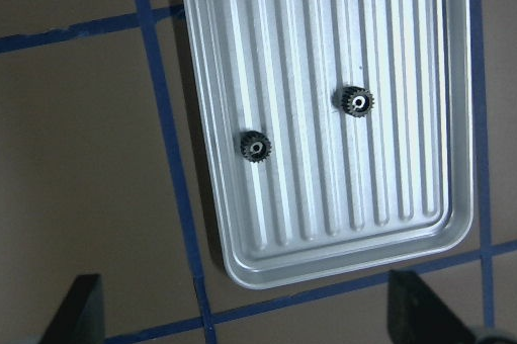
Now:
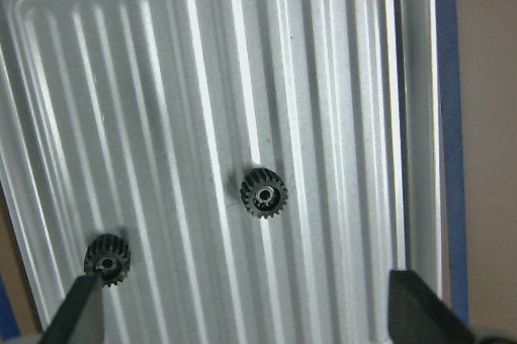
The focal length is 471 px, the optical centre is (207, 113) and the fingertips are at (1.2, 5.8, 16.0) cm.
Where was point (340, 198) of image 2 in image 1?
[405, 108]
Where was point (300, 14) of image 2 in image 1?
out of view
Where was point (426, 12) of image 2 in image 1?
out of view
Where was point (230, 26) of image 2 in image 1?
out of view
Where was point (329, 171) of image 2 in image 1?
[398, 89]
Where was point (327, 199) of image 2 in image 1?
[396, 108]
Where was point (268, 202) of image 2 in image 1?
[361, 107]
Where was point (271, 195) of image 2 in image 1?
[363, 102]
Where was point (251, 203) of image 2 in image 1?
[350, 107]
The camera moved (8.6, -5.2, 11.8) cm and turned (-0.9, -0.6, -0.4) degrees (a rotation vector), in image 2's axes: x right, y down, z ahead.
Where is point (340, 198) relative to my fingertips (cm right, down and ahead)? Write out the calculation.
Match in image 1: (405, 108)
Lens distortion: small
Without the rotation = (405, 108) rotated by (0.9, 0.6, 0.4) degrees = (411, 102)
Parallax in y = 102 - 198 = -96 px
Pixels from centre = 102 - 113 = -11 px
Depth = (focal length * move down - pixels from centre * move ahead) / parallax = (471 * (-5.2) - (-11) * 11.8) / (-96) = (-2449.2 - (-129.8)) / (-96) = -2319.4 / (-96) = 24.2 cm
Right of the camera = (x - centre x) * depth / focal length = (340 - 207) * 24.2 / 471 = 6.8 cm
Down from the camera = (y - centre y) * depth / focal length = (198 - 113) * 24.2 / 471 = 4.4 cm
Offset = (right, down, depth) - fingertips = (6.8, 4.4, 24.2) - (1.2, 5.8, 16.0) = (5.6, -1.4, 8.2) cm
If I closed now, would that point be between the fingertips? no
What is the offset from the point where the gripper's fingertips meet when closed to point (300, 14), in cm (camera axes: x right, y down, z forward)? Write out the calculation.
Match in image 1: out of view, so can't triangulate
Depth by eye: about 21.3 cm
Right of the camera = (x - centre x) * depth / focal length = (300 - 207) * 21.3 / 471 = 4.2 cm
Down from the camera = (y - centre y) * depth / focal length = (14 - 113) * 21.3 / 471 = -4.5 cm
Offset = (right, down, depth) - fingertips = (4.2, -4.5, 21.3) - (1.2, 5.8, 16.0) = (3.0, -10.3, 5.3) cm
If I closed now, would that point be between the fingertips? no
